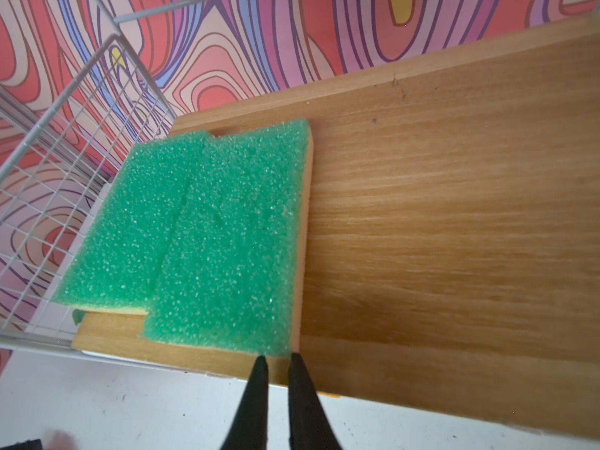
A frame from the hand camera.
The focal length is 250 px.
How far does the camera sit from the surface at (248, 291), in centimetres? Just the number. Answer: 10.5
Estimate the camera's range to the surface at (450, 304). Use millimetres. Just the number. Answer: 102
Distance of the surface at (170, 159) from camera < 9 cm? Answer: no
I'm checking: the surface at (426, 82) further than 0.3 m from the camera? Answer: no
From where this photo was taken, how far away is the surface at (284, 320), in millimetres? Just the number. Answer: 99
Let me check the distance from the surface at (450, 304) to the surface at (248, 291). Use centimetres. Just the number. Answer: 7.9
